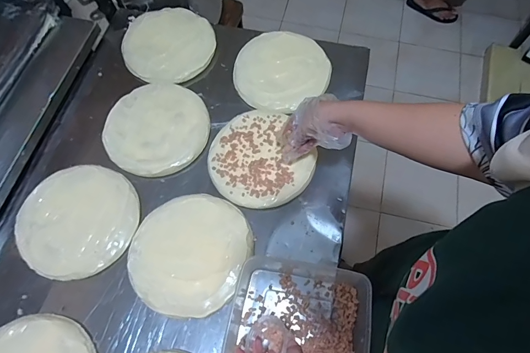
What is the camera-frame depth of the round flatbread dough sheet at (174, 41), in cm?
73.2
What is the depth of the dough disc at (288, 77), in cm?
71.0
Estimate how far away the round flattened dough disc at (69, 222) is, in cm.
59.2
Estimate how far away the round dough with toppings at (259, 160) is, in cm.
63.3
